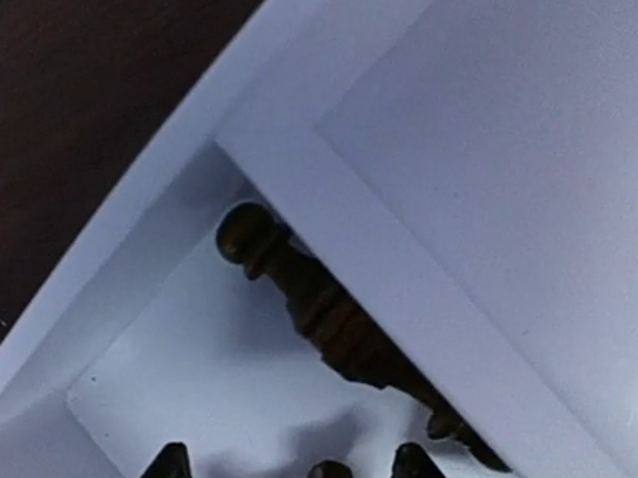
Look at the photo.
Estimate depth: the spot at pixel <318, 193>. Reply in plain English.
Its depth is about 7.9 cm.
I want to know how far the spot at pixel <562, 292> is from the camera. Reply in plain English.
About 8.8 cm.
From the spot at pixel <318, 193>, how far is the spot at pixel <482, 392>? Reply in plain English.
Looks like 3.6 cm.
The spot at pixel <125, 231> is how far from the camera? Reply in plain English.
The depth is 7.1 cm.
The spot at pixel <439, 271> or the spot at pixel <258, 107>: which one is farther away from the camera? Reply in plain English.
Farther: the spot at pixel <439, 271>
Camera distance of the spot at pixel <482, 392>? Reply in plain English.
About 7.3 cm.
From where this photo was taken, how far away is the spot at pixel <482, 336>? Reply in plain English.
It's 8.8 cm away.
